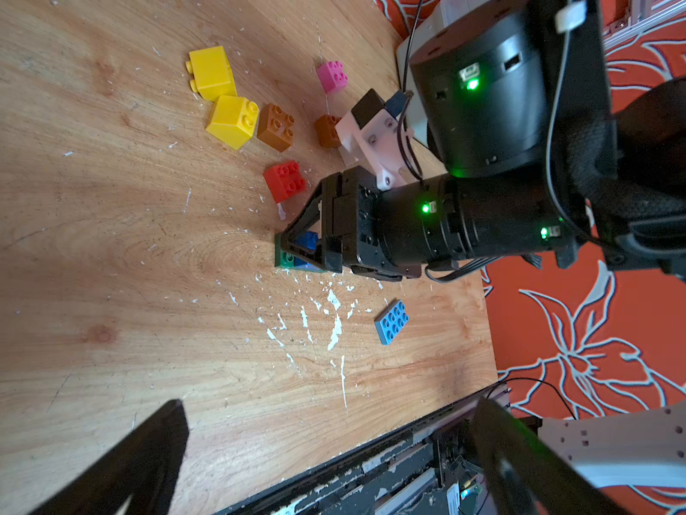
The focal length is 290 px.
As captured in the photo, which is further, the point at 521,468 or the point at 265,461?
the point at 265,461

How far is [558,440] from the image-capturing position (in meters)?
0.402

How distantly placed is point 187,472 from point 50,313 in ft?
0.428

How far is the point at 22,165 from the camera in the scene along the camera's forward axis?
156 mm

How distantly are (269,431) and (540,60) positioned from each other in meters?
0.294

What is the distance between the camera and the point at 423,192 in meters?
0.203

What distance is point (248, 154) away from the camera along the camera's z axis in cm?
27.6

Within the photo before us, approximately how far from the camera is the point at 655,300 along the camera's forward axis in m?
0.599

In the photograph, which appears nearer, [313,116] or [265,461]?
[265,461]

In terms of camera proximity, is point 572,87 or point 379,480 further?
point 379,480

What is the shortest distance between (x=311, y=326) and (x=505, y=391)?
63.3 centimetres

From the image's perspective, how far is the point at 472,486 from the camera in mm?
502

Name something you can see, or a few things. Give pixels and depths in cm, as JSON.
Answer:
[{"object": "worktop", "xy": [44, 267], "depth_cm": 15.7}]

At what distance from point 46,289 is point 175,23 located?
22.9 centimetres

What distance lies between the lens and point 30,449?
143 millimetres

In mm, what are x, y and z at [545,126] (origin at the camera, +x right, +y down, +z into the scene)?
(103, -63, 152)

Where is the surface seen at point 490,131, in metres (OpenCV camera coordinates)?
(0.076, -0.061, 0.152)

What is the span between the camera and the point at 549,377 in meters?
0.690
